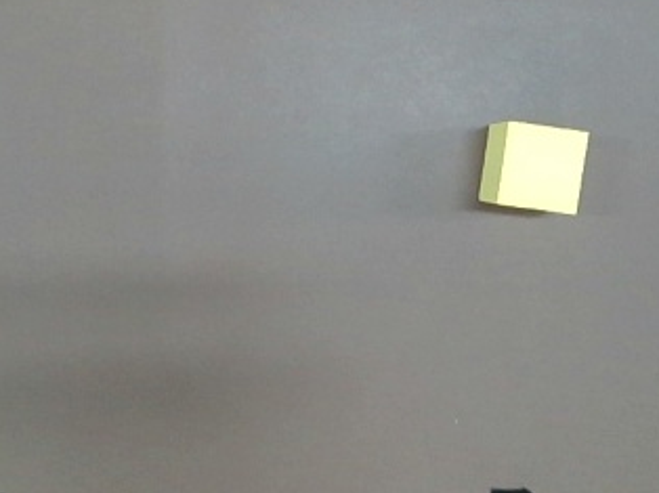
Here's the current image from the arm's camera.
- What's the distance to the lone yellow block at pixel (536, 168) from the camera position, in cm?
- 59cm
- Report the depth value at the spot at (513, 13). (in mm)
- 639mm
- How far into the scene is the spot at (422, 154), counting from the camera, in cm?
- 65cm
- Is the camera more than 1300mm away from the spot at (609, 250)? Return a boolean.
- False
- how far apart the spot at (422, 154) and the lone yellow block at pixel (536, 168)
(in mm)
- 96mm
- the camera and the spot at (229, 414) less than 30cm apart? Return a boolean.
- False
